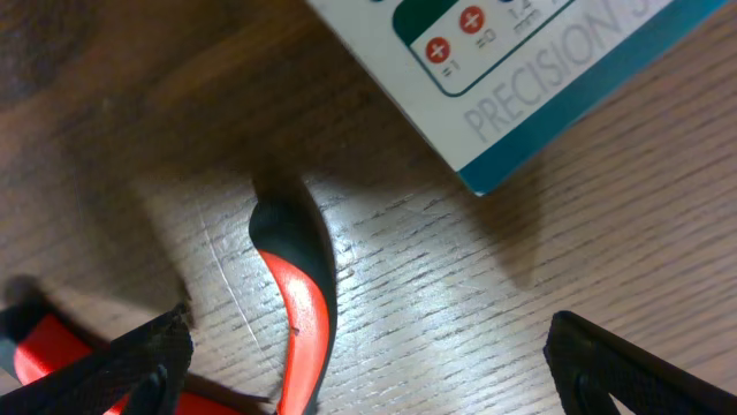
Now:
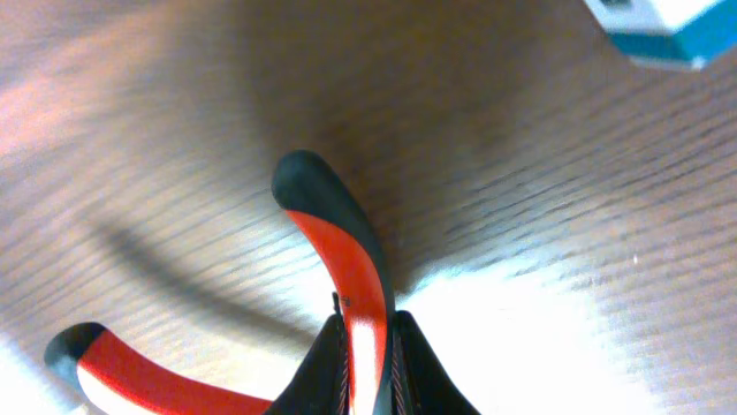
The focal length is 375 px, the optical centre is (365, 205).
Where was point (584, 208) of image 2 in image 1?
[433, 278]
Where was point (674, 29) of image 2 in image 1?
[456, 170]
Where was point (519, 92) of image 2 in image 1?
[366, 190]
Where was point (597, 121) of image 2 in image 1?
[432, 211]
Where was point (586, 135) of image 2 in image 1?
[426, 222]
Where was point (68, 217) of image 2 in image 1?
out of view
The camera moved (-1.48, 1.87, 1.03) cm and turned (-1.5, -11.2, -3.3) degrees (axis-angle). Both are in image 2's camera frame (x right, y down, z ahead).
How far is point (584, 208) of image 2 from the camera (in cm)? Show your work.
In image 1: (433, 278)
Lens distortion: small
Without the rotation = (433, 278) rotated by (1.5, 11.2, 3.3) degrees = (508, 278)
Disparity in x = 508 - 584 = -76 px
Pixels from centre = 508 - 365 = 143 px
Depth = (focal length * move right - pixels from centre * move ahead) / disparity = (375 * (-1.48) - 143 * 1.03) / (-76) = (-555 - 147.29) / (-76) = -702.29 / (-76) = 9.2 cm
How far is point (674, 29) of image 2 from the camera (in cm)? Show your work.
In image 1: (456, 170)
Lens distortion: small
Without the rotation = (456, 170) rotated by (1.5, 11.2, 3.3) degrees = (541, 165)
Disparity in y = 165 - 29 = 136 px
Pixels from centre = 165 - 205 = -40 px
Depth = (focal length * move down - pixels from centre * move ahead) / disparity = (375 * 1.87 - (-40) * 1.03) / 136 = (701.25 - (-41.2)) / 136 = 742.45 / 136 = 5.5 cm
